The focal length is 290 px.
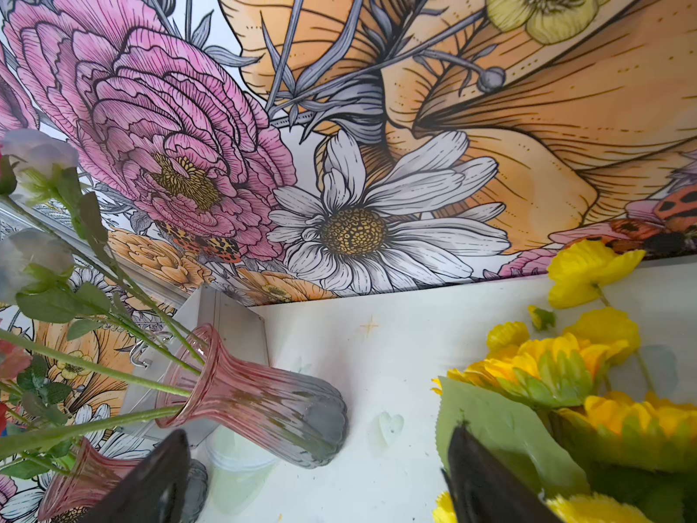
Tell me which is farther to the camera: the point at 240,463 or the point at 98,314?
the point at 240,463

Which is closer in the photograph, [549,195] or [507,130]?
[507,130]

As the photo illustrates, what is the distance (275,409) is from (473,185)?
0.290 metres

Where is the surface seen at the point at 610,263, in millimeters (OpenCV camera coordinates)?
(226, 3, 283)

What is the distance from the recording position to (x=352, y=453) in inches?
14.18

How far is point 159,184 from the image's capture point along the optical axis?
0.384m

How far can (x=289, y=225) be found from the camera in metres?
0.392

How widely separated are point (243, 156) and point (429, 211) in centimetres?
20.2

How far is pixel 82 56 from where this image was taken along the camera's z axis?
249mm

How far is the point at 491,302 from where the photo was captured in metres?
0.357

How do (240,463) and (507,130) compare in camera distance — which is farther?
(240,463)

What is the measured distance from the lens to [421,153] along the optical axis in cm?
26.1

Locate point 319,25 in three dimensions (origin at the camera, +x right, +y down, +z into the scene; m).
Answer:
(-0.021, -0.144, 0.198)

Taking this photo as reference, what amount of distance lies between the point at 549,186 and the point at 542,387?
0.496 ft

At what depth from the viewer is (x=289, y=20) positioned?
0.199 meters

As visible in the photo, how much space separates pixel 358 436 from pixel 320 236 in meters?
0.246

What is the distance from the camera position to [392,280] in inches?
17.73
